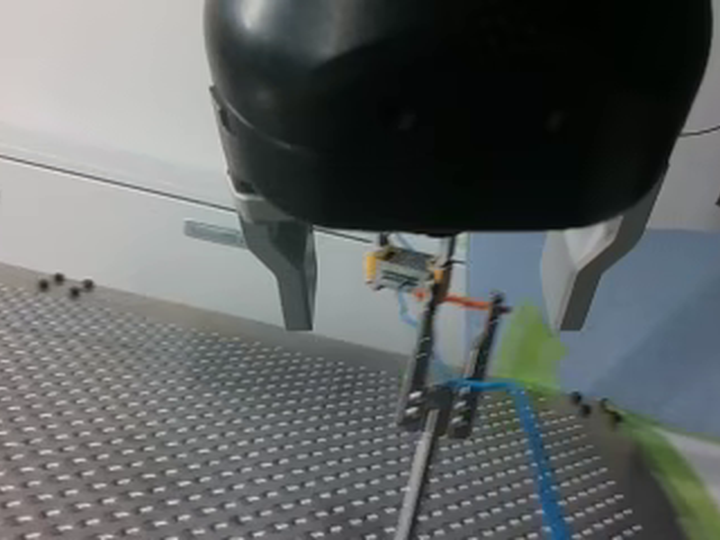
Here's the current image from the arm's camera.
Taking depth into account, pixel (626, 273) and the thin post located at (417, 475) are 82.8 centimetres apart.
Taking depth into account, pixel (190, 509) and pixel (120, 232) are 86.2 centimetres apart.
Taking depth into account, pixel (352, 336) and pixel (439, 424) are 87.6 centimetres apart.
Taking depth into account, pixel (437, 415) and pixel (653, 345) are 72.2 centimetres apart.
